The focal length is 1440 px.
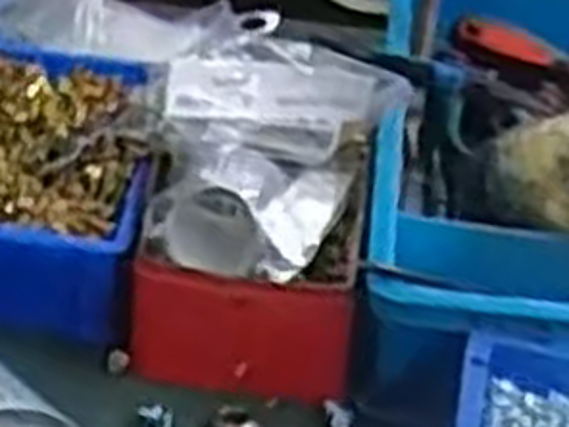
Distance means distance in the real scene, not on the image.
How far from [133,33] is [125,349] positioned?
253 millimetres

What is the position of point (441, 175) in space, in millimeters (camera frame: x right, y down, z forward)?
(94, -22, 885)

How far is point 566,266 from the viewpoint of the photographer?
2.584 feet

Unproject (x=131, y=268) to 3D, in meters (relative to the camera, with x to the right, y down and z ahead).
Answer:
(-0.078, 0.028, 0.727)

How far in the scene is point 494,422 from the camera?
26.06 inches

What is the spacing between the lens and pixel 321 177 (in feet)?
2.726

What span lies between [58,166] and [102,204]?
4.3 centimetres

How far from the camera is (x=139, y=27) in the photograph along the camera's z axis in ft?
3.019

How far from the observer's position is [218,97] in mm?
776

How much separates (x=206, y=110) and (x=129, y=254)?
3.78 inches

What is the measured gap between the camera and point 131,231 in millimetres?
741

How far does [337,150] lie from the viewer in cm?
83.9

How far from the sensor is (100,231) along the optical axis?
0.761 meters

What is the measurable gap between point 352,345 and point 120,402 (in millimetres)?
123

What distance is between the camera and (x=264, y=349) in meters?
0.734

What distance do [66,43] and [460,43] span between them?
254mm

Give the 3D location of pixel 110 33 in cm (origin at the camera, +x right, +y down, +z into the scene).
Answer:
(-11.1, -11.4, 91.6)
